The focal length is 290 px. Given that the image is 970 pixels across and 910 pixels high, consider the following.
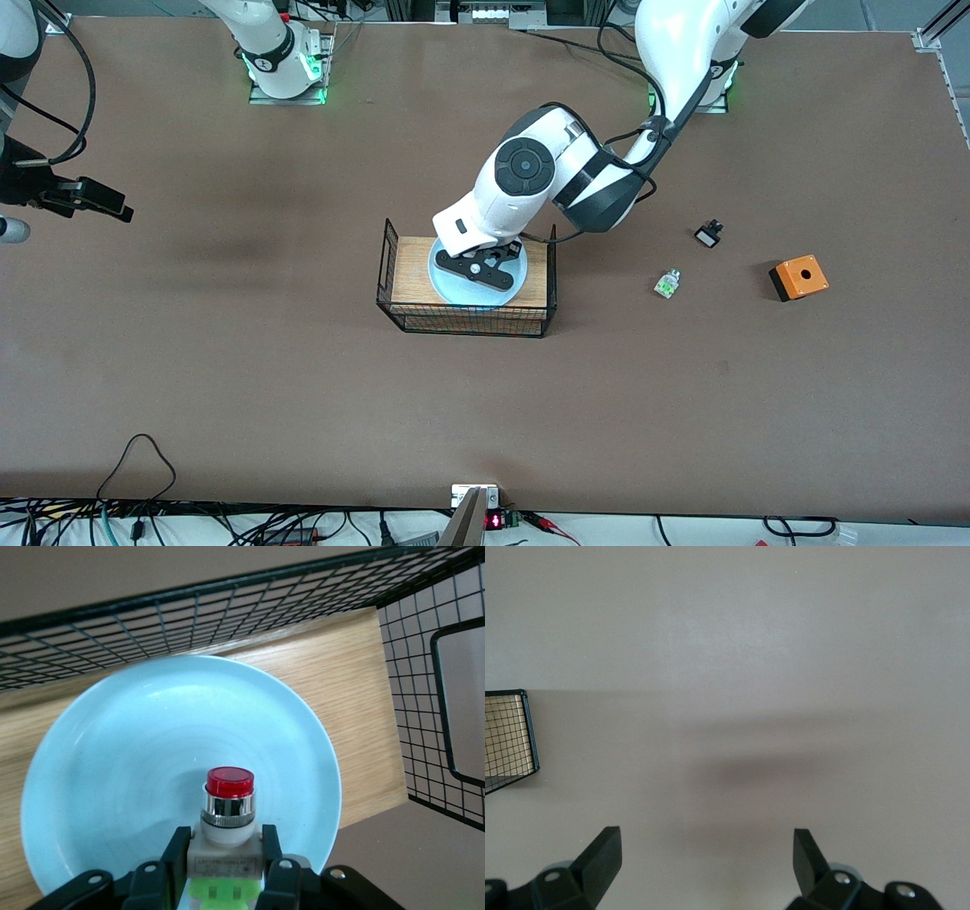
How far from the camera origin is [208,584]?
0.103 metres

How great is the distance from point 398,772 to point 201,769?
0.188 m

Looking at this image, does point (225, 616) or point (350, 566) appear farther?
point (225, 616)

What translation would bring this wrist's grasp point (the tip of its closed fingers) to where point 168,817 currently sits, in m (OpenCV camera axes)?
(-0.043, -0.003, 0.040)

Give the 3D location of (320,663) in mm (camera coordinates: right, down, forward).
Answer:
(64, -57, 246)

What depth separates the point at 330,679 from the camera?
0.818ft

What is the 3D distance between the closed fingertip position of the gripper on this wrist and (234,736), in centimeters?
7.3

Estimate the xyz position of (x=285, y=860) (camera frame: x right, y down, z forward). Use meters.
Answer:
(0.016, 0.052, 0.119)

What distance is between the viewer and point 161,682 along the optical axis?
189mm

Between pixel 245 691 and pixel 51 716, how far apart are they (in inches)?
5.27

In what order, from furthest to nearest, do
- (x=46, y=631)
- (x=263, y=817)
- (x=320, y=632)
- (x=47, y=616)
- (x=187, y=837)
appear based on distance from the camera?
(x=320, y=632) → (x=263, y=817) → (x=187, y=837) → (x=46, y=631) → (x=47, y=616)

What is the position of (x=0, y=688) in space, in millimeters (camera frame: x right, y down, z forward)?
(-148, -26, 177)

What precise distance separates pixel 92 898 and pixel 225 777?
70 mm

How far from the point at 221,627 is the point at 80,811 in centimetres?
14.8

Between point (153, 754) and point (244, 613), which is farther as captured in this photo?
point (153, 754)

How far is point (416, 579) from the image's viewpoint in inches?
8.18

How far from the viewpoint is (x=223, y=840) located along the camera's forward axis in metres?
0.136

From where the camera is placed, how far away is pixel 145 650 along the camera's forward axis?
0.612 feet

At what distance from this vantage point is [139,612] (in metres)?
0.128

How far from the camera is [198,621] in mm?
160

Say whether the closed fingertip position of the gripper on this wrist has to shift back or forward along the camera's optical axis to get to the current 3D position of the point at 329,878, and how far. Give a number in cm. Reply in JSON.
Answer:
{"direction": "back", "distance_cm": 5.8}

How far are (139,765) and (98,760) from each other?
25 millimetres

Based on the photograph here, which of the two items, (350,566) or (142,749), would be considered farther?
(142,749)

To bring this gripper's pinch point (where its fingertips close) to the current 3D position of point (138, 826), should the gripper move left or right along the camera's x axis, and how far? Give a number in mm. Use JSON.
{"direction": "left", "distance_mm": 62}

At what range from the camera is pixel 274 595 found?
0.575 feet

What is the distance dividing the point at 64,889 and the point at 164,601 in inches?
4.20

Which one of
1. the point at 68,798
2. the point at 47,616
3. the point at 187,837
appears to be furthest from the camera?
the point at 68,798
